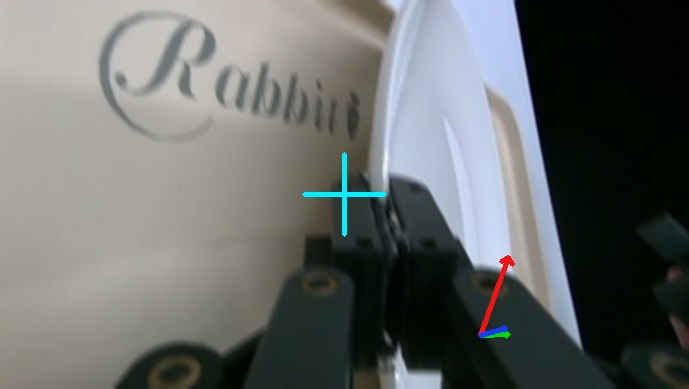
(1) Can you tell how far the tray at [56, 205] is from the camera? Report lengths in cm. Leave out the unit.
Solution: 7.9
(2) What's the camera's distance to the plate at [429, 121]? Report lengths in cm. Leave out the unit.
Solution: 22.1
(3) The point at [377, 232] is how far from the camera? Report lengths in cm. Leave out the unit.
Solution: 9.0
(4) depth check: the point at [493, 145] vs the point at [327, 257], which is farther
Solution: point at [493, 145]
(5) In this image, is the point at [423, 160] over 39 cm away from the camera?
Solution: no
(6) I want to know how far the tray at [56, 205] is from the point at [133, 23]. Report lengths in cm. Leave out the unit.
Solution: 4.4
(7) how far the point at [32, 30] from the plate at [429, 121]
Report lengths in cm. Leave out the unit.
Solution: 17.3
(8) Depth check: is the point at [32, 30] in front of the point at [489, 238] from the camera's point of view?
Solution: yes
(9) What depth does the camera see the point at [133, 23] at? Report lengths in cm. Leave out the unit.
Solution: 9.7
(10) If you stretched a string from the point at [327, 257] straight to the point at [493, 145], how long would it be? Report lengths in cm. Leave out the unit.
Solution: 18.8
